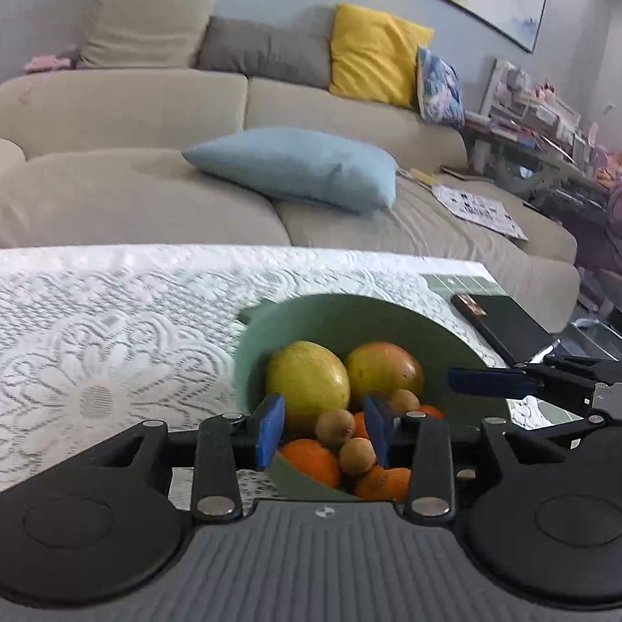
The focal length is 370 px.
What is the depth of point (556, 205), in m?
1.40
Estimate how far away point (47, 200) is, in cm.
50.3
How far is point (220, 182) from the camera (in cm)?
70.8
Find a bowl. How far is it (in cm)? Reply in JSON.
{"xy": [346, 323], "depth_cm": 31.0}
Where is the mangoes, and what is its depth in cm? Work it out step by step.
Location: (307, 379)
Endpoints: (286, 345), (323, 412)
Apparent span = √((323 − 286)² + (412 − 345)²) = 77 px
Physical span ≈ 5.5 cm
Distance from the camera = focal length × physical span ÷ apparent span = 370 × 5.5 ÷ 77 = 26.4 cm
